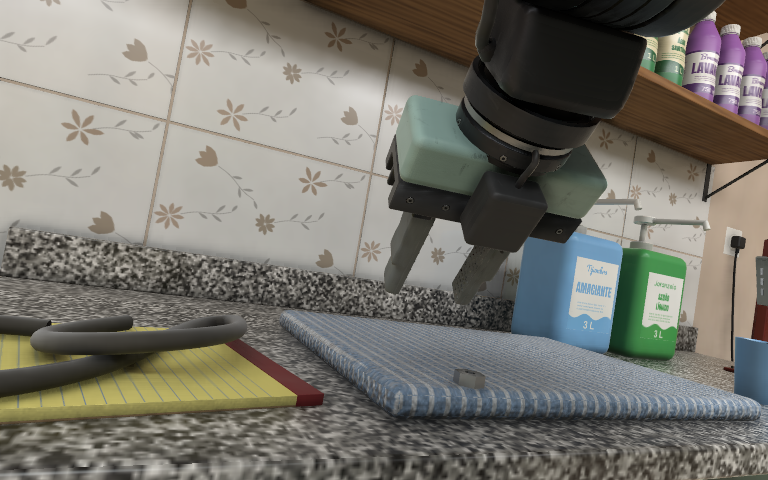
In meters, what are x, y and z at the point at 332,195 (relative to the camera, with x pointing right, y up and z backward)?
(-0.095, 0.082, -0.882)

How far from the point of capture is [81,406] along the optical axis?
0.254 meters

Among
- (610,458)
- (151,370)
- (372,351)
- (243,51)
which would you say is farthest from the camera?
(243,51)

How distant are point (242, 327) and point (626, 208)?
3.712 ft

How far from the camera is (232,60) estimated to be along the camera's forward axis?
0.797 m

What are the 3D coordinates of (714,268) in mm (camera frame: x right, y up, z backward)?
(976, -84, -1410)

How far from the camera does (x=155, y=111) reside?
750mm

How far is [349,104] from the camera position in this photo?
0.890 meters

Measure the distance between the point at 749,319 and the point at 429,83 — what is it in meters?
1.313

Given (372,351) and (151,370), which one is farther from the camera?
(372,351)

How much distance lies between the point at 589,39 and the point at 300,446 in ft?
0.821

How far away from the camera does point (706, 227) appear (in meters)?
0.905

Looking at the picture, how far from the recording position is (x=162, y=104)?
0.754 m

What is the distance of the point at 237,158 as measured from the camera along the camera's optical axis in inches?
31.74

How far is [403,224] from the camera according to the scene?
0.986 ft

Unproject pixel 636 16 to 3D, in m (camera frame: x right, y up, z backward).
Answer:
(0.101, 0.090, -0.191)

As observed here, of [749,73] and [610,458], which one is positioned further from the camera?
[749,73]

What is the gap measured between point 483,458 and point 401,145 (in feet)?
0.664

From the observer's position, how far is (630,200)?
83.1 centimetres

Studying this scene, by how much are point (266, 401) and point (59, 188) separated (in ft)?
1.900

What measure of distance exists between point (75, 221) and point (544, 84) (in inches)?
28.71

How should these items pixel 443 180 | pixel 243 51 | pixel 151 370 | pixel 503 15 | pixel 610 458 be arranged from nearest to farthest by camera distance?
pixel 503 15 → pixel 443 180 → pixel 151 370 → pixel 610 458 → pixel 243 51
